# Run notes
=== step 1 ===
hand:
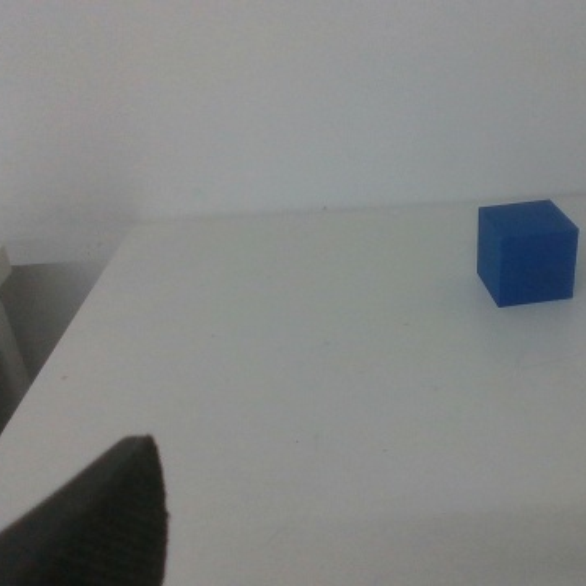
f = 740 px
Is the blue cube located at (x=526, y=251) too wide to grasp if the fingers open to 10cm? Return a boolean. false
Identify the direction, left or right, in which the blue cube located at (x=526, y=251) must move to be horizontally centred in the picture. left
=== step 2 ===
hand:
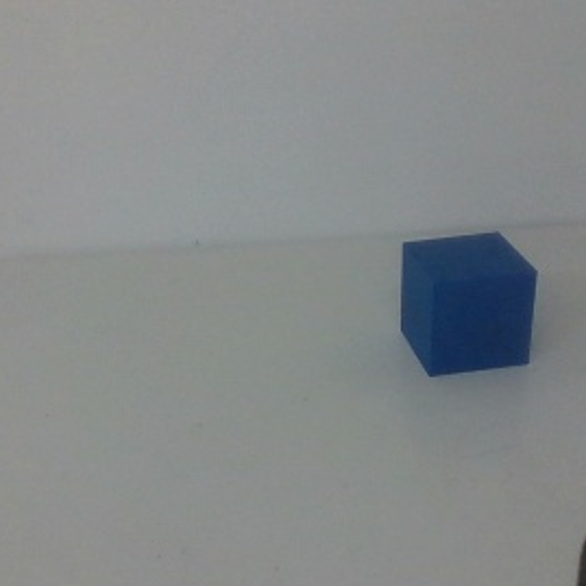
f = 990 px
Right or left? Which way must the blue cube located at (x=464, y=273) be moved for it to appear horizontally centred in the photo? left
